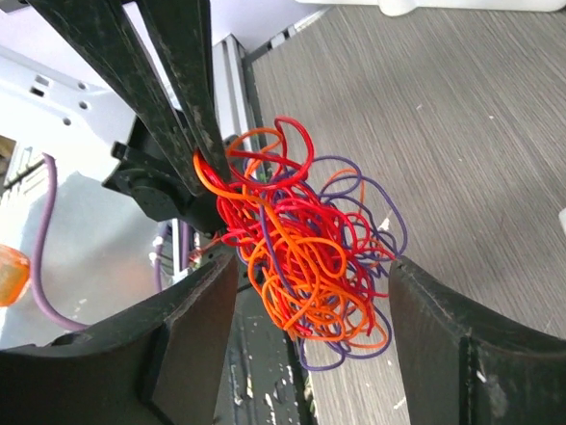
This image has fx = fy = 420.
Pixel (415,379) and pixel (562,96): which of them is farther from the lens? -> pixel (562,96)
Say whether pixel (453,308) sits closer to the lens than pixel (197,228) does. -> Yes.
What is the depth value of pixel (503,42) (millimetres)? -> 361
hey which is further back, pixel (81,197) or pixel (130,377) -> pixel (81,197)
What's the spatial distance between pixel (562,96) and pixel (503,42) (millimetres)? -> 84
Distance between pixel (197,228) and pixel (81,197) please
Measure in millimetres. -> 335
